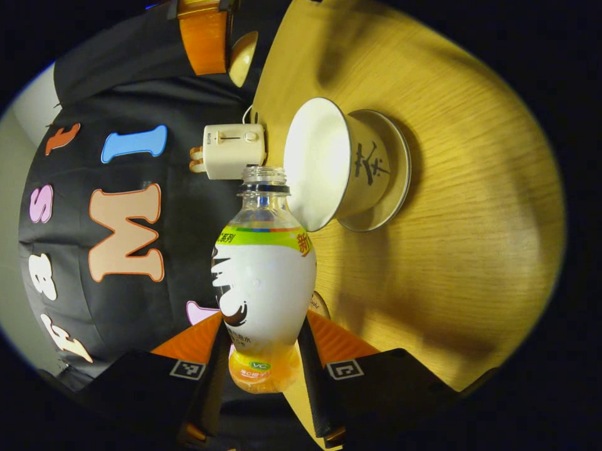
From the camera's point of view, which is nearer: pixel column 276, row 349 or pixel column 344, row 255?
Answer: pixel column 276, row 349
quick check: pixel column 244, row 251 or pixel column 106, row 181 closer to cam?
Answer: pixel column 244, row 251
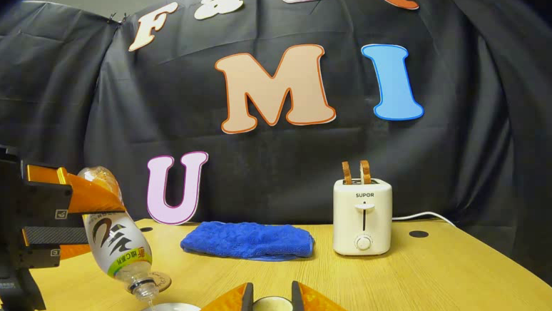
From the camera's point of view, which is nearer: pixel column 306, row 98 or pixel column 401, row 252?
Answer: pixel column 401, row 252
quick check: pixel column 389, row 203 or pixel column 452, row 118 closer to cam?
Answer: pixel column 389, row 203
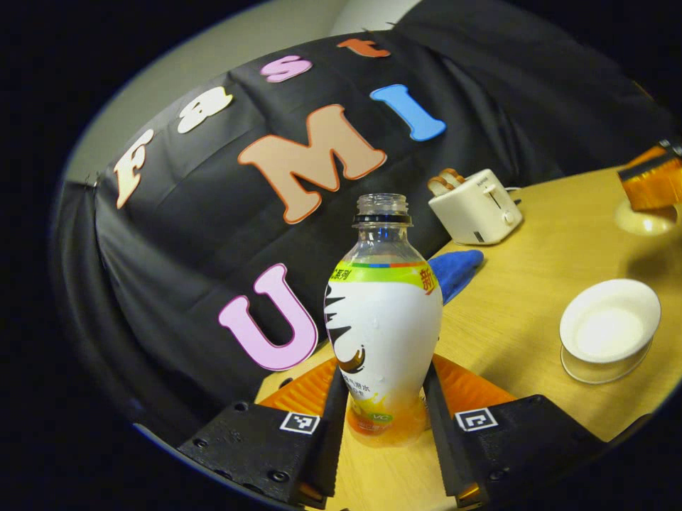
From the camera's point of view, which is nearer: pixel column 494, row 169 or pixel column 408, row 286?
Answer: pixel column 408, row 286
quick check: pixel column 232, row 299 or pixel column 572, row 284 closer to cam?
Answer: pixel column 572, row 284
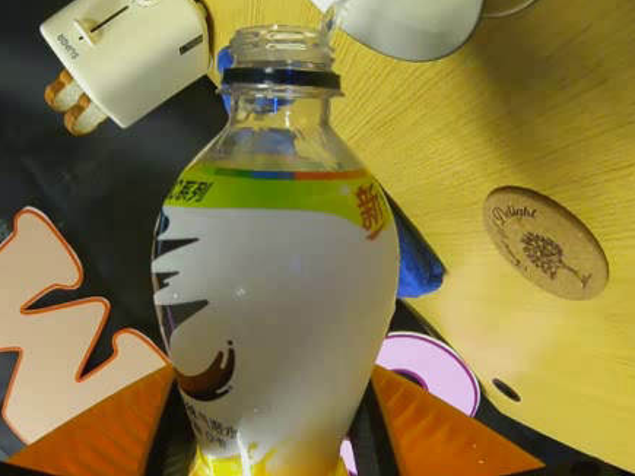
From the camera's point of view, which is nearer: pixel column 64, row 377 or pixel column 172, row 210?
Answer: pixel column 172, row 210
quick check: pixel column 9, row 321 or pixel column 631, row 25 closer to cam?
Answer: pixel column 631, row 25
